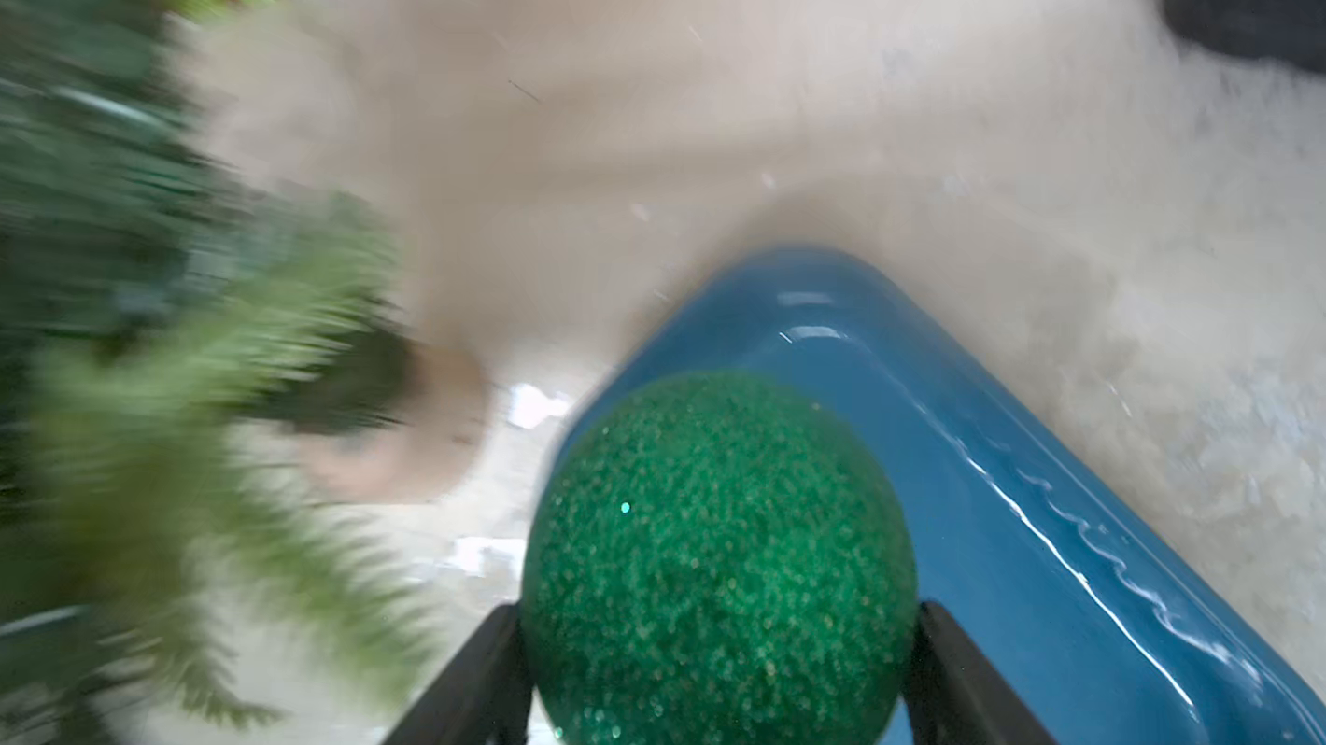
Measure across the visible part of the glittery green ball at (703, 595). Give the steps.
Real size ≈ 5.3 cm
Opposite edges: (533, 528), (903, 675)
Size in pixels = √((903 - 533)² + (675 - 528)²) = 398 px
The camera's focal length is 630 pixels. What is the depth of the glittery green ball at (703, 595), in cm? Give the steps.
Distance from the camera = focal length · real size / size in pixels = 630 · 5.3 / 398 = 8.4 cm
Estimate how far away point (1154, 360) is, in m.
0.25
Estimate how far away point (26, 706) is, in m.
0.13
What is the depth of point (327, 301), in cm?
14.1
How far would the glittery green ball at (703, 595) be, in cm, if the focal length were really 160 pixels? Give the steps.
Distance from the camera = focal length · real size / size in pixels = 160 · 5.3 / 398 = 2.1 cm
